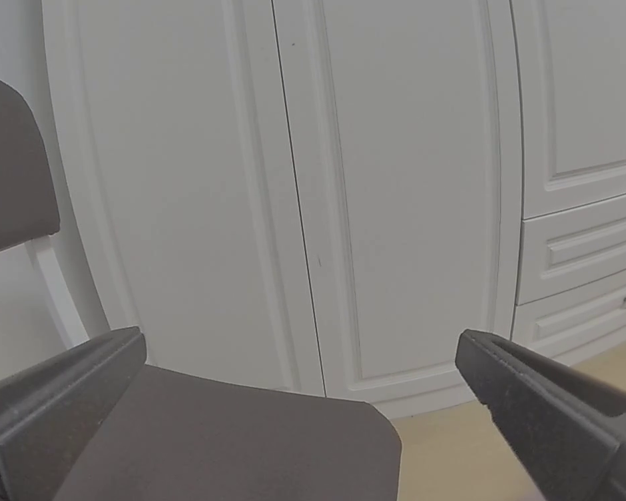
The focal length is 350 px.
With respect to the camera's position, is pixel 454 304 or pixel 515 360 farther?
pixel 454 304

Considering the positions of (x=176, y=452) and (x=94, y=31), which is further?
(x=94, y=31)

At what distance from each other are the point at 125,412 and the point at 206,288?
309 mm

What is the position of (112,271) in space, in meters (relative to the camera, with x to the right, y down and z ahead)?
(-0.356, 0.050, 0.573)

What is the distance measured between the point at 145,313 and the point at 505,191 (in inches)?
26.99

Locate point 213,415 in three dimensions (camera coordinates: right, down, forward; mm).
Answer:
(-87, 151, 301)

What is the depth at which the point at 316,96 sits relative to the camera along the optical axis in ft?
1.565

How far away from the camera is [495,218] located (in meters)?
0.580

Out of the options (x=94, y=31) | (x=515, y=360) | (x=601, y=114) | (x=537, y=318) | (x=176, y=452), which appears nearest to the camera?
(x=515, y=360)

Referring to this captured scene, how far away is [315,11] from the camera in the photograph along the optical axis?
16.73 inches

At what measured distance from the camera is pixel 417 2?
426 mm

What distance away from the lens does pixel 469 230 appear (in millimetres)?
585

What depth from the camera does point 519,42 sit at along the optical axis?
457 millimetres

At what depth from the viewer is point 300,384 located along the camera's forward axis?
0.695 meters

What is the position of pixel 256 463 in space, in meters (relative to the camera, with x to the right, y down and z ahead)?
(-0.041, 0.166, 0.252)

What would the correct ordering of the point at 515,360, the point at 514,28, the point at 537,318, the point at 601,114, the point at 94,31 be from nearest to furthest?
1. the point at 515,360
2. the point at 94,31
3. the point at 514,28
4. the point at 601,114
5. the point at 537,318

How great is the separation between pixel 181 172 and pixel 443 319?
545 millimetres

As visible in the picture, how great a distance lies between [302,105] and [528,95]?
0.393 meters

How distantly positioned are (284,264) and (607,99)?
69.5 centimetres

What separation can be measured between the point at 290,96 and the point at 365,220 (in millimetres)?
232

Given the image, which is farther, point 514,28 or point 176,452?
point 514,28

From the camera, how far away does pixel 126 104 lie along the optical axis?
0.461 m

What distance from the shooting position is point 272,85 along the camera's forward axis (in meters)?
0.466
